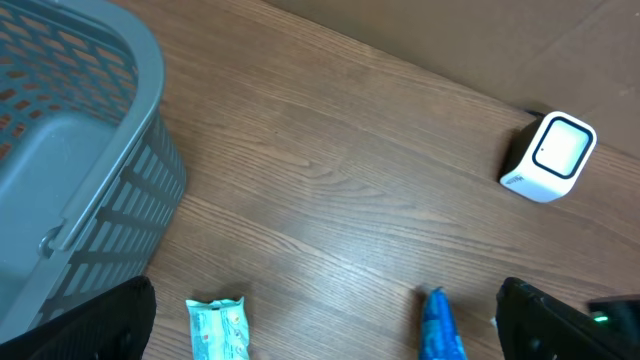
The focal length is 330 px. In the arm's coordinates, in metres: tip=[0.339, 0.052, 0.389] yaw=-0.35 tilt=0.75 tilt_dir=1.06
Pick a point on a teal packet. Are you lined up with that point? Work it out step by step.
Teal packet: at (216, 318)
Going straight down, the gripper lands at: (281, 278)
Offset right in the picture ≈ -0.081 m
Offset up in the picture ≈ -0.049 m
Picture right, in the arm's axes = (cos(yaw), sin(yaw)) = (cos(-0.35), sin(-0.35)) = (0.939, -0.343)
Picture up, in the arm's axes = (-sin(yaw), cos(yaw)) = (0.343, 0.939)
Move = offset right * picture right + offset up * picture up = -0.081 * (0.939, -0.343) + (-0.049) * (0.343, 0.939) = (-0.093, -0.018) m
Target = tip + move = (0.339, 0.052) + (-0.093, -0.018) = (0.246, 0.034) m
Length of the move = sqrt((-0.093)^2 + (-0.018)^2) = 0.095 m
Lined up (within 0.02 m)? 0.095 >= 0.02, so no
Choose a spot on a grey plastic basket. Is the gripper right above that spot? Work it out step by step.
Grey plastic basket: at (81, 83)
Going straight down, the gripper lands at: (281, 278)
Offset right in the picture ≈ -0.247 m
Offset up in the picture ≈ 0.218 m
Picture right, in the arm's axes = (cos(yaw), sin(yaw)) = (cos(-0.35), sin(-0.35)) = (0.939, -0.343)
Picture up, in the arm's axes = (-sin(yaw), cos(yaw)) = (0.343, 0.939)
Move = offset right * picture right + offset up * picture up = -0.247 * (0.939, -0.343) + 0.218 * (0.343, 0.939) = (-0.157, 0.289) m
Target = tip + move = (0.339, 0.052) + (-0.157, 0.289) = (0.182, 0.341) m
Length of the move = sqrt((-0.157)^2 + 0.289^2) = 0.329 m
Lined up (within 0.02 m)? 0.329 >= 0.02, so no
